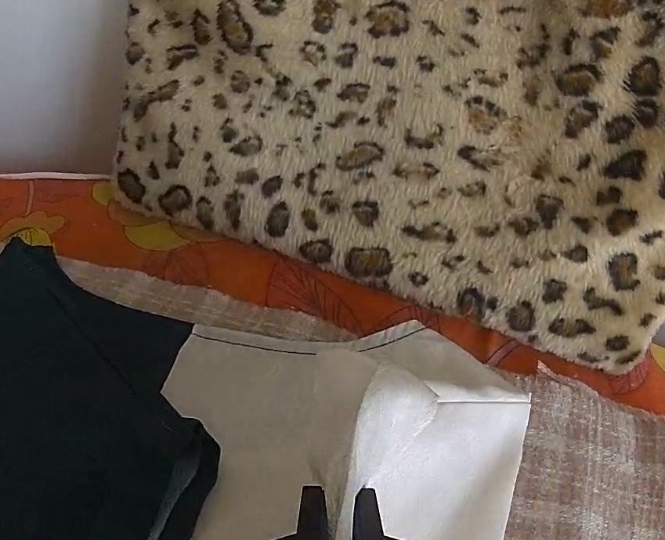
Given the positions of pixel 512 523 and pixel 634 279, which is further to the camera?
pixel 634 279

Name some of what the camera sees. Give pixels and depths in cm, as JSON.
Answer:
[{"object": "orange flowered sheet", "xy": [247, 261], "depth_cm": 28.5}, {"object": "leopard-print plush cushion", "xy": [443, 89], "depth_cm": 23.1}]

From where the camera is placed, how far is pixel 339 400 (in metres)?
0.136

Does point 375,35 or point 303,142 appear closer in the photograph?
point 375,35

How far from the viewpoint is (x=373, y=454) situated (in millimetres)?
121

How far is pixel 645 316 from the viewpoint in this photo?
0.230m

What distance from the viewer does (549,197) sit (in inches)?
9.07

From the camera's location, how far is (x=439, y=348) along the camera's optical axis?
22.9cm

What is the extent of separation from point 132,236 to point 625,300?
0.298 m

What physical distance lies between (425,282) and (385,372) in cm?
13.2

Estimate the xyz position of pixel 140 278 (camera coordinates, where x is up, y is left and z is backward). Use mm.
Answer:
(-1, 109, -263)

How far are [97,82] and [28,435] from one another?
1.065 feet

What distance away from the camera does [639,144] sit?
0.201 metres

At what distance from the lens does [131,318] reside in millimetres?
238

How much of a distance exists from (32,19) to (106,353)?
1.135ft

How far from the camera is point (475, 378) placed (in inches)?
8.52

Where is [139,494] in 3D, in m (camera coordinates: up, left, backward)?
(-0.085, 0.077, -0.165)
